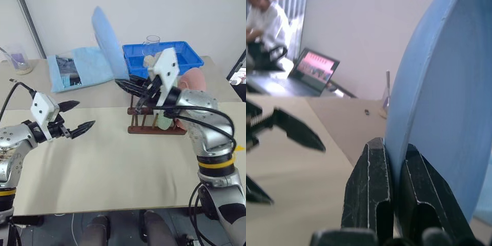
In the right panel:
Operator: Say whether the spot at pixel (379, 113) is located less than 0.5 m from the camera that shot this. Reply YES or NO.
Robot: NO
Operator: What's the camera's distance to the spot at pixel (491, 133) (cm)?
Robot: 20.1 cm, roughly.
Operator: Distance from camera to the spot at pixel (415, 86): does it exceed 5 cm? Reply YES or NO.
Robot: YES
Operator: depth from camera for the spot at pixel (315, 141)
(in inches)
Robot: It's roughly 8.6 in from the lens.
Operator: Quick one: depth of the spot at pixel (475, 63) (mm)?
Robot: I'd say 169 mm.
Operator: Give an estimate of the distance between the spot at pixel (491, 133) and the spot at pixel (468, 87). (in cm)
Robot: That's roughly 6.0 cm.
